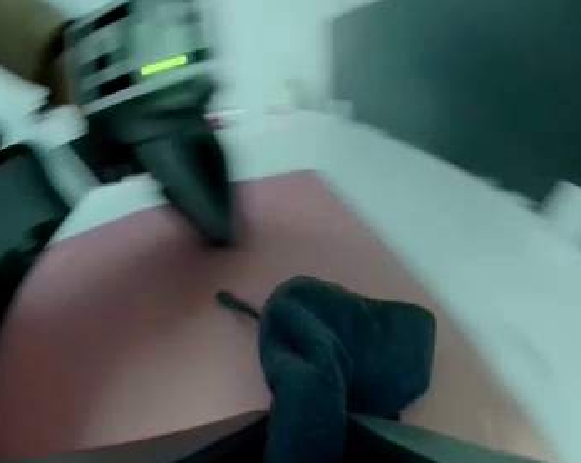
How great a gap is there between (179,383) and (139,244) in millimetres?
179

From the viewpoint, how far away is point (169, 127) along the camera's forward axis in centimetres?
16.0

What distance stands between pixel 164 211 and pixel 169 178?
16.1 cm

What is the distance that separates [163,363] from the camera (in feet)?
0.444

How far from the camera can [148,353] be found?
14.3 centimetres

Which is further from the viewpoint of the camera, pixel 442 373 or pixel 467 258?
pixel 467 258

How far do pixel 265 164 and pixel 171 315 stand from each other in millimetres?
294

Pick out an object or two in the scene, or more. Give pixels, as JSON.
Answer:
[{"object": "dark bunched cloth", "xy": [342, 351]}]

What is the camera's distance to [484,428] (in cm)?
7.5

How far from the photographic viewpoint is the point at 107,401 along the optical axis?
116 millimetres

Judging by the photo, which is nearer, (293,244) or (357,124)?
(293,244)

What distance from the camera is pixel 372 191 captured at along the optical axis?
27.9 centimetres

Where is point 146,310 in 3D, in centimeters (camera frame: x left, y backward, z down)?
(11.1, -17.5, 5.6)

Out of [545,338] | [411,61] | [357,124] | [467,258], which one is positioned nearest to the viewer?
[545,338]

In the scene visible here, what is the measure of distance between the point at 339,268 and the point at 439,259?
7.9 centimetres

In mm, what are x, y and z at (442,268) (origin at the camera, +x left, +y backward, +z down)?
(-112, -166, 24)

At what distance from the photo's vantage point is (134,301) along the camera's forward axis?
0.185 meters

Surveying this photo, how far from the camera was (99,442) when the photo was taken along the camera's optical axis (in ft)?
0.330
